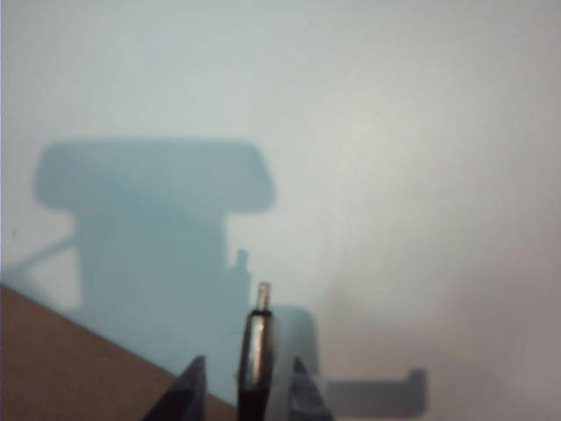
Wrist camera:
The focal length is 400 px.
depth to the spot at x=348, y=387 = 16 cm.
range to the spot at x=378, y=111 = 14 cm.
the spot at x=280, y=117 distance from lens = 14 cm.
the spot at x=287, y=364 depth from viewpoint = 16 cm.
